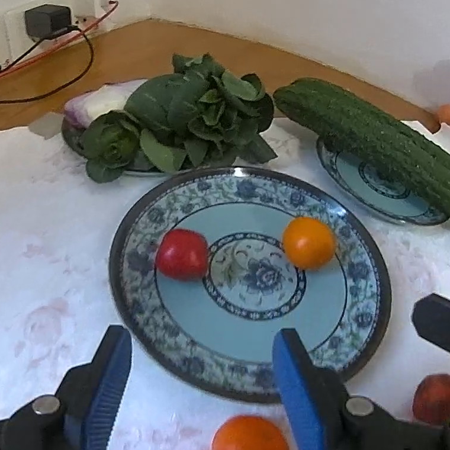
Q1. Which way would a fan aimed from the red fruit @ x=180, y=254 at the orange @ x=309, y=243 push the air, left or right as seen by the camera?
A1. right

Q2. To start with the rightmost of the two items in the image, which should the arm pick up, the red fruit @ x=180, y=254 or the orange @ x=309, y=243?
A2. the orange

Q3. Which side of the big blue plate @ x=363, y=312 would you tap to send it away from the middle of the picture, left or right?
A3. left

